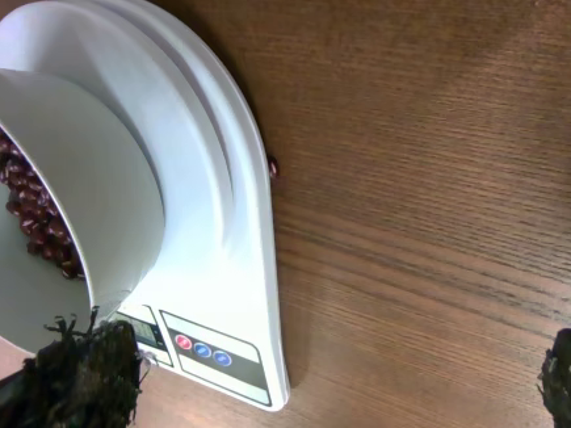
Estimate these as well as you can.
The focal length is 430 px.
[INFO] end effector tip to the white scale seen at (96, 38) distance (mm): 148
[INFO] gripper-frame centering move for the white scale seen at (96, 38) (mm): 96 to the left, 57 up
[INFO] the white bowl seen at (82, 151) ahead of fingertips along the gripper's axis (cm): 6.2
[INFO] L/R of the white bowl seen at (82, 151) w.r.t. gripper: left
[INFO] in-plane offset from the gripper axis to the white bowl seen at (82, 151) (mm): 90 to the left, 24 up
